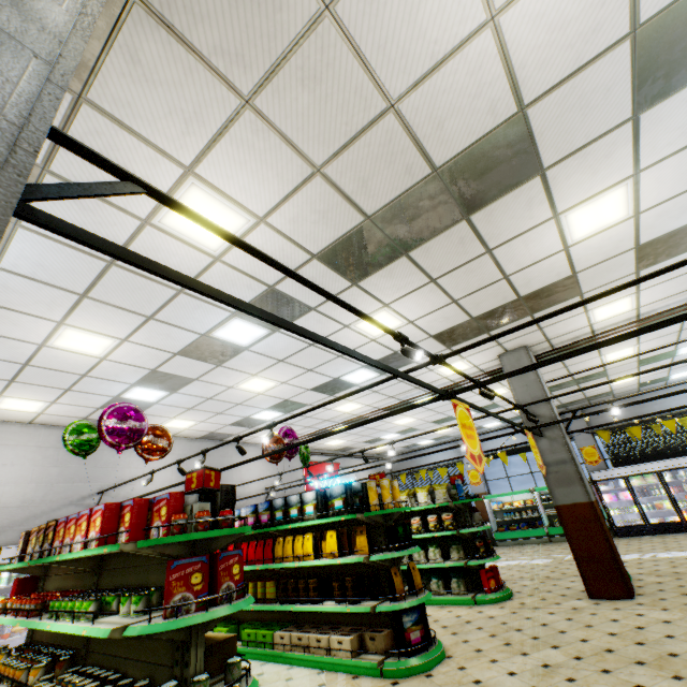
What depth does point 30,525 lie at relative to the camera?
783cm

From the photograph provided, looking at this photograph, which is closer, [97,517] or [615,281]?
[97,517]

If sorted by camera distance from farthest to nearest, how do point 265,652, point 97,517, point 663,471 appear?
point 663,471
point 265,652
point 97,517

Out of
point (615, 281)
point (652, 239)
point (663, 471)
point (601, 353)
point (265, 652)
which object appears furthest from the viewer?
point (663, 471)

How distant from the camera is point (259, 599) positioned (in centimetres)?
610

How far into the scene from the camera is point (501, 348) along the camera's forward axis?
27.0 ft

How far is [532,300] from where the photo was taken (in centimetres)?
639

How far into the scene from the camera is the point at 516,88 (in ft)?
9.98

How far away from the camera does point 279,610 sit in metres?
5.90

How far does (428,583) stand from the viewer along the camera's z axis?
7.97 m

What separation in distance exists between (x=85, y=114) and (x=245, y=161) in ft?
4.14

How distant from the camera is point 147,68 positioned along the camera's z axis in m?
2.56

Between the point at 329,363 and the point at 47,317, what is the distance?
16.0ft

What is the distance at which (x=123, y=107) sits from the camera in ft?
9.09

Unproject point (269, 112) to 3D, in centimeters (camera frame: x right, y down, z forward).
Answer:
(-63, -198, 295)

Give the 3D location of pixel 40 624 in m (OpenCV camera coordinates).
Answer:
(-3.09, 2.86, 3.50)

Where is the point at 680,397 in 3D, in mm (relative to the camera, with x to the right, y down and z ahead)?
(13256, 2135, 13531)

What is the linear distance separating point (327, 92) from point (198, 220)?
6.25ft

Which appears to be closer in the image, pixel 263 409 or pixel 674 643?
pixel 674 643

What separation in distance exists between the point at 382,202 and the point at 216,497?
3.87 meters

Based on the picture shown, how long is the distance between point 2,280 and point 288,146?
3.97 meters

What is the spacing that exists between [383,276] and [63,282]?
4266 mm
